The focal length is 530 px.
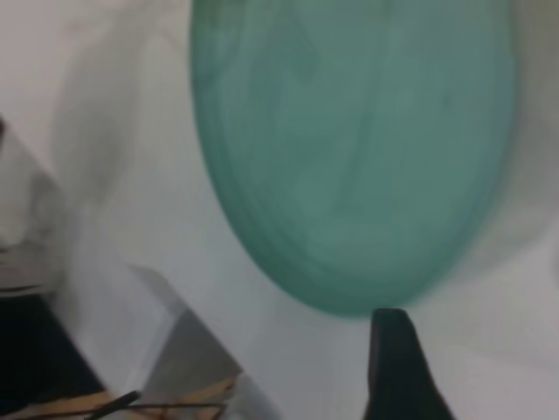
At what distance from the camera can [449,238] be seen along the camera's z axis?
307mm

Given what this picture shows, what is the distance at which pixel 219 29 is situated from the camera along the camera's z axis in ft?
1.334

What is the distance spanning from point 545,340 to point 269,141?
0.213 meters

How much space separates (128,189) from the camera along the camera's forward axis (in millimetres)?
482

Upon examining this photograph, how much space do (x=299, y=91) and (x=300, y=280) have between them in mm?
130

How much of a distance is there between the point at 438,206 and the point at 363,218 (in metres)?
0.049

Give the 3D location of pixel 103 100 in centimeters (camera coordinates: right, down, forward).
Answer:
(-16.1, -10.8, 50.4)

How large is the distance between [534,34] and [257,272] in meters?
0.232

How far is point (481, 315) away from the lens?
0.972 ft

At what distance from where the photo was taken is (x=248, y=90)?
39.2cm

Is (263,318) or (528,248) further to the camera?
(263,318)

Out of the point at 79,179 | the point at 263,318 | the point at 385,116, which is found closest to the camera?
the point at 385,116

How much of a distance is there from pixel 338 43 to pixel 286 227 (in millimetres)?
127

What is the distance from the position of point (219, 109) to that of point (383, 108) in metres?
0.135

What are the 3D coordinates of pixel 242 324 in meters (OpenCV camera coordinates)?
(-0.024, 0.083, 0.402)

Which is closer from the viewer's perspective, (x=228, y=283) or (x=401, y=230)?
(x=401, y=230)

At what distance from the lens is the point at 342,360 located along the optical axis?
1.146 ft

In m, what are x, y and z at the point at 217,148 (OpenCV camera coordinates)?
(-0.044, -0.051, 0.407)

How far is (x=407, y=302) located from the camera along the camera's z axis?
1.057 ft

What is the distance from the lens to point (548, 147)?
10.91 inches

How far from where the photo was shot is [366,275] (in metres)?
0.338

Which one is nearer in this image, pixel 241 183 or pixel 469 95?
pixel 469 95

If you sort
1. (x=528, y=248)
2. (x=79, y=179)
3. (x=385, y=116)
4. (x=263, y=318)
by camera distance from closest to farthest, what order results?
(x=528, y=248) < (x=385, y=116) < (x=263, y=318) < (x=79, y=179)
